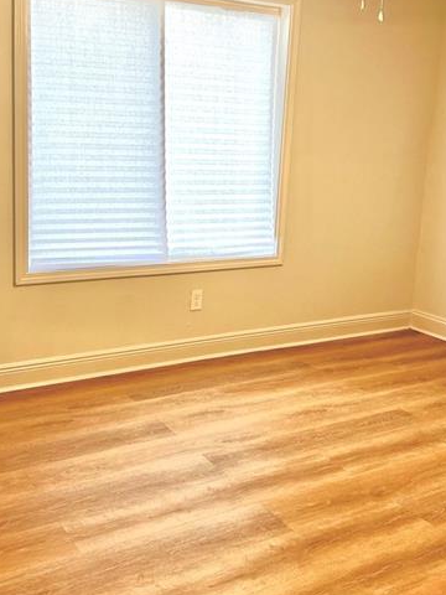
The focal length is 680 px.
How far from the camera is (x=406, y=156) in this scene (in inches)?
185

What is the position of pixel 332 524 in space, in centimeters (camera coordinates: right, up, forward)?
(39, -81, 251)

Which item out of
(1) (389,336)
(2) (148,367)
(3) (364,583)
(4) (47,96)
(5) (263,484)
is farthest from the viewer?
(1) (389,336)

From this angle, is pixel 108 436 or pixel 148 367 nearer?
pixel 108 436

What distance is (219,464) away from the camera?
291 centimetres

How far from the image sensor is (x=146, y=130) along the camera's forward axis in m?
3.65

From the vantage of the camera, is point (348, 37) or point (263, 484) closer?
point (263, 484)

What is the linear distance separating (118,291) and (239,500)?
1509mm

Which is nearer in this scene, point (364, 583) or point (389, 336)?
point (364, 583)

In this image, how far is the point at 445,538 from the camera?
246 cm

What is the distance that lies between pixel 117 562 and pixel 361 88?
3.27m

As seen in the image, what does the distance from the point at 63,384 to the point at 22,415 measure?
0.41 meters

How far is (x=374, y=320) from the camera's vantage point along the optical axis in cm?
485

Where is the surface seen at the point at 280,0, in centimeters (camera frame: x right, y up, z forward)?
(33, 172, 388)

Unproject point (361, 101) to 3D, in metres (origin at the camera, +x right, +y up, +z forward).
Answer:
(0.89, 1.27, 4.36)

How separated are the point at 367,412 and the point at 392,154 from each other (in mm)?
1951

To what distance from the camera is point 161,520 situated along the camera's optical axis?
8.17 feet

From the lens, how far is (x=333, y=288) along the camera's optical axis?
459 cm

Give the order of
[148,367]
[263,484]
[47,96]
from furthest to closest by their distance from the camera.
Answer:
[148,367] → [47,96] → [263,484]

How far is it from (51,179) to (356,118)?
2045 millimetres

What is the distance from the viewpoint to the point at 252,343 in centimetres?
432

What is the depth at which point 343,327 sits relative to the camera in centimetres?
471

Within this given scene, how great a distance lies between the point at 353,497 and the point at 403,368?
1.64 m
